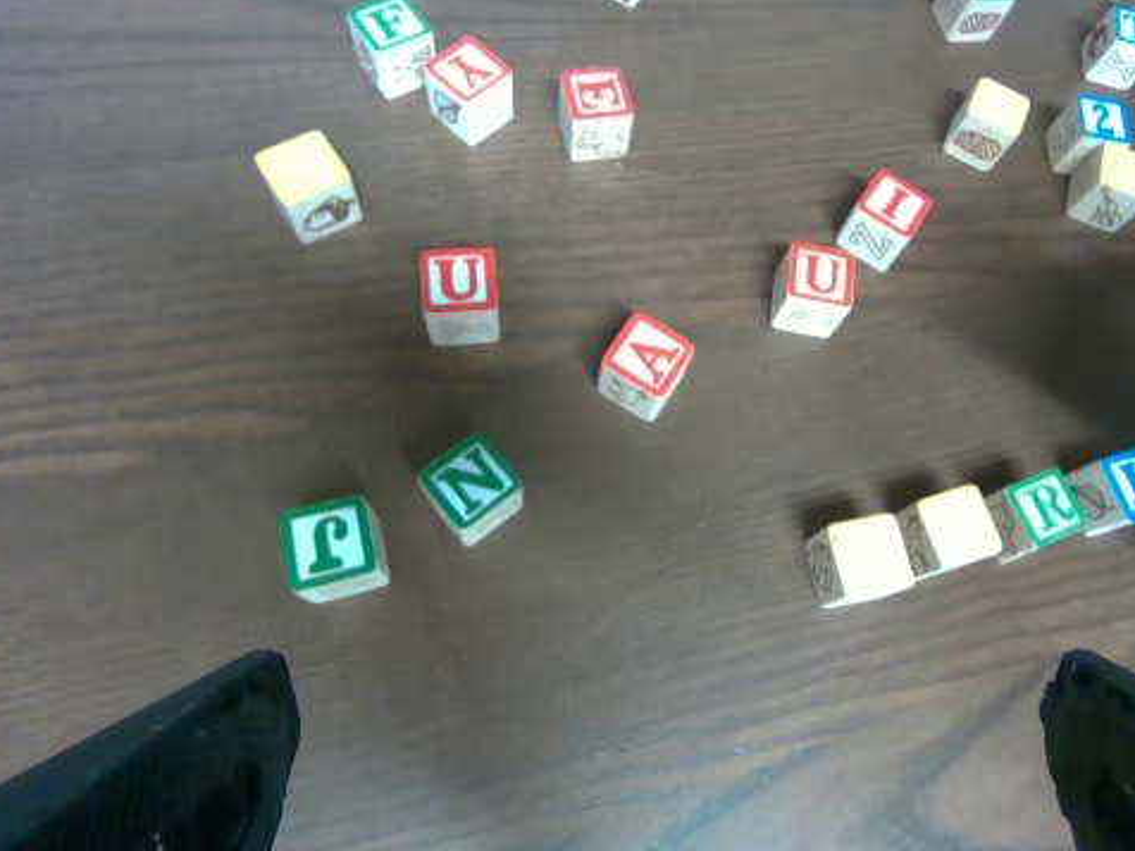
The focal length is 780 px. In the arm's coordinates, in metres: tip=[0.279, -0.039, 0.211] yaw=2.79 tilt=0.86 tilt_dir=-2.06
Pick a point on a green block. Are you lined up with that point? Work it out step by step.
Green block: pixel (470, 480)
Going straight down, the gripper lands at: (565, 728)
Error right in the image ≈ -0.042 m
Error up in the image ≈ 0.086 m
Image right, in the arm's axes = (cos(yaw), sin(yaw)) = (cos(2.79), sin(2.79)) = (-0.939, 0.344)
Image up, in the arm's axes = (-sin(yaw), cos(yaw)) = (-0.344, -0.939)
Move = error right * image right + error up * image up = -0.042 * (-0.939, 0.344) + 0.086 * (-0.344, -0.939) = (0.010, -0.095) m
Goal = tip + move = (0.279, -0.039) + (0.010, -0.095) = (0.289, -0.134) m
Length of the move = sqrt(0.010^2 + (-0.095)^2) = 0.096 m
Lined up (within 0.02 m)? 0.096 >= 0.02, so no
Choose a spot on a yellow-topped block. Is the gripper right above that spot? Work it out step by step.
Yellow-topped block: pixel (301, 163)
Going straight down, the gripper lands at: (565, 728)
Error right in the image ≈ -0.126 m
Error up in the image ≈ 0.219 m
Image right, in the arm's axes = (cos(yaw), sin(yaw)) = (cos(2.79), sin(2.79)) = (-0.939, 0.344)
Image up, in the arm's axes = (-sin(yaw), cos(yaw)) = (-0.344, -0.939)
Move = error right * image right + error up * image up = -0.126 * (-0.939, 0.344) + 0.219 * (-0.344, -0.939) = (0.043, -0.249) m
Goal = tip + move = (0.279, -0.039) + (0.043, -0.249) = (0.322, -0.288) m
Length of the move = sqrt(0.043^2 + (-0.249)^2) = 0.253 m
Lined up (within 0.02 m)? 0.253 >= 0.02, so no
